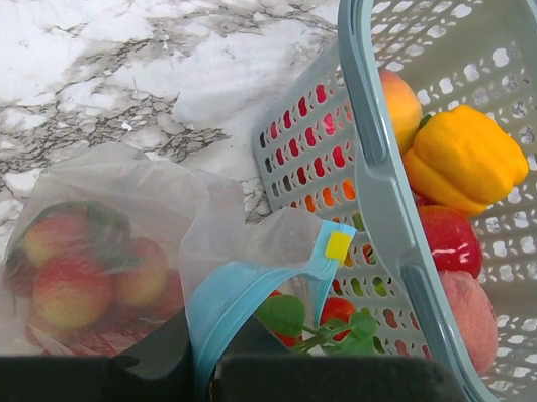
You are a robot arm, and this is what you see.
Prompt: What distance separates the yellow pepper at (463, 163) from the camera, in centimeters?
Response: ~29.5 centimeters

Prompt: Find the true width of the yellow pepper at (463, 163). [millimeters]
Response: ~81 millimeters

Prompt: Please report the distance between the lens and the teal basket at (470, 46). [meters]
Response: ~0.317 meters

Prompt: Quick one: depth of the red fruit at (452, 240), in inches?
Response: ~11.4 inches

